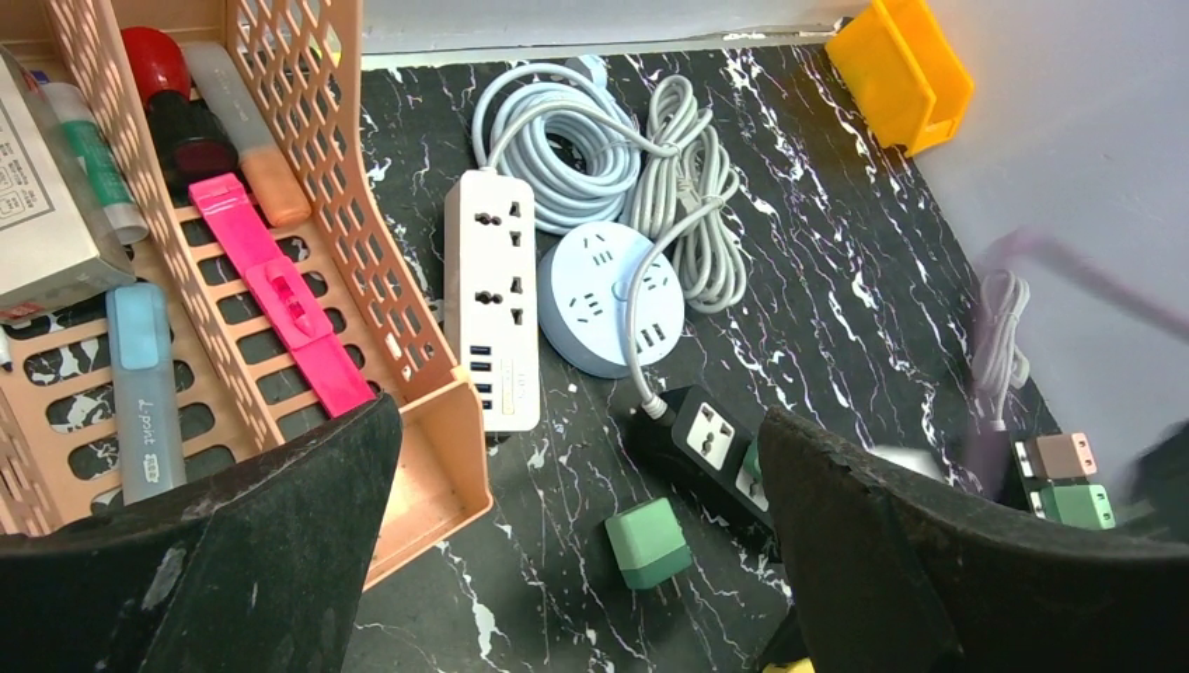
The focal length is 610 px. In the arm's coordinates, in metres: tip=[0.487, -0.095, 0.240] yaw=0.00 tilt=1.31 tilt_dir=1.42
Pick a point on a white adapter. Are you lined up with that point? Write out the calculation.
White adapter: pixel (488, 302)
Spot straight below the gripper: (380, 513)
Offset right in the picture: about 0.040 m
Offset up in the picture: about 0.121 m
Picture right, in the arm's axes = (cos(yaw), sin(yaw)) = (cos(0.00), sin(0.00)) = (1.000, 0.000)
Picture up, in the arm's axes = (-sin(yaw), cos(yaw)) = (0.000, 1.000)
Move = offset right * picture right + offset up * picture up = 0.040 * (1.000, 0.000) + 0.121 * (0.000, 1.000) = (0.040, 0.121) m
New position = tip + move = (0.487, -0.095) + (0.040, 0.121) = (0.527, 0.026) m
Distance to move = sqrt(0.040^2 + 0.121^2) = 0.127 m
Lined up (within 0.02 m)? 0.127 >= 0.02, so no
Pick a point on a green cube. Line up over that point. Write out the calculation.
Green cube: pixel (645, 536)
Spot straight below the gripper: (380, 513)
Offset right in the picture: about 0.155 m
Offset up in the picture: about -0.007 m
Picture right, in the arm's axes = (cos(yaw), sin(yaw)) = (cos(0.00), sin(0.00)) = (1.000, 0.000)
Picture up, in the arm's axes = (-sin(yaw), cos(yaw)) = (0.000, 1.000)
Move = offset right * picture right + offset up * picture up = 0.155 * (1.000, 0.000) + (-0.007) * (0.000, 1.000) = (0.155, -0.007) m
New position = tip + move = (0.487, -0.095) + (0.155, -0.007) = (0.642, -0.102) m
Distance to move = sqrt(0.155^2 + (-0.007)^2) = 0.155 m
Lined up to begin with (within 0.02 m)? 0.155 >= 0.02, so no
